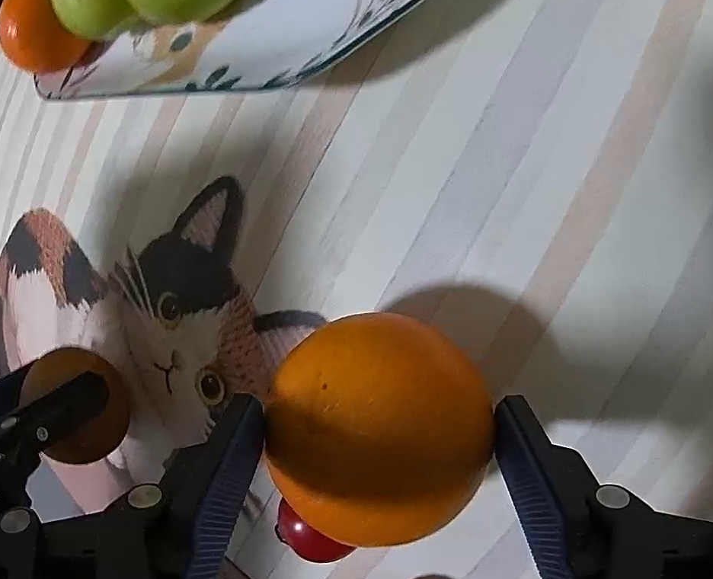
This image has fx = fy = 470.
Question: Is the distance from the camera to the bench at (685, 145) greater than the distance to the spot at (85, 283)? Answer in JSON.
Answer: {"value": false}

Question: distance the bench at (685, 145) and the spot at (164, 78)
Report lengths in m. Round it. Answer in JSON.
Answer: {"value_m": 0.19}

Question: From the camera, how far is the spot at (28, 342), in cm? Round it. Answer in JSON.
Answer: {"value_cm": 26}

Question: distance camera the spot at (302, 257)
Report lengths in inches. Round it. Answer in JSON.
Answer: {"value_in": 7}

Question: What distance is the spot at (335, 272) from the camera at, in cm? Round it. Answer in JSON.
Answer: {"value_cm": 16}

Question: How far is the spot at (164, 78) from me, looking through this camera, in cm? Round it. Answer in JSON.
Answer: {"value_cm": 17}

